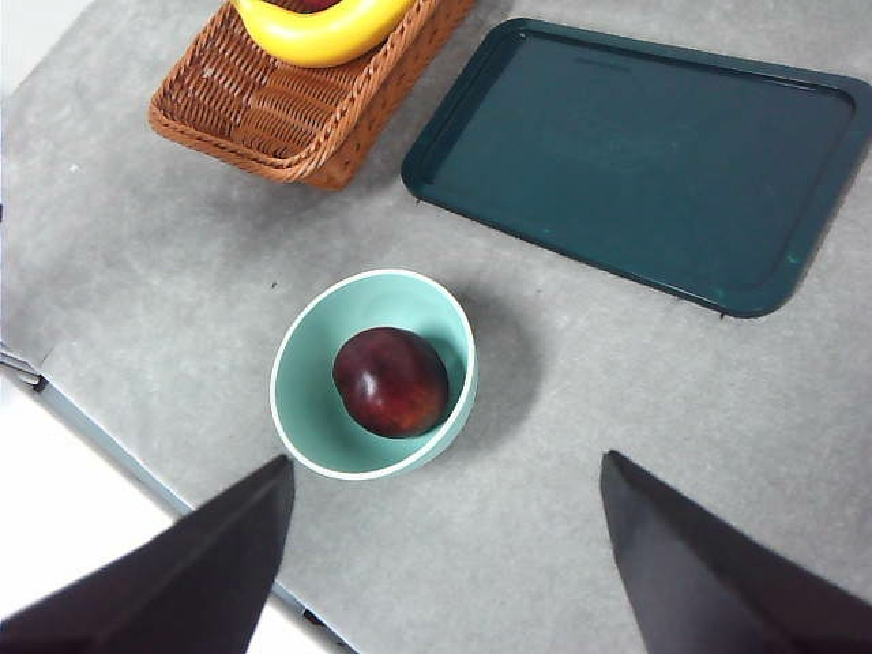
Which direction, right or left, takes the gripper closer to the dark maroon plum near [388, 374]? -> left
To get to the dark teal tray near [686, 170] in this view, which way must the wicker basket near [282, 121] slide, left or right? -> right
Is the end effector's horizontal position to the right of the banana? Answer yes or no. -> yes
With fingertips that can travel 110 mm in a straight line, would the gripper manage to reach the teal bowl near [319, 432]? Answer yes or no. -> no
If the robot picked up the banana and carried it over to the dark maroon plum, would it move up or down in the image? -> down
How does the wicker basket near [282, 121] compare with the teal bowl near [319, 432] in distance from the camera? Answer closer or farther. -> farther
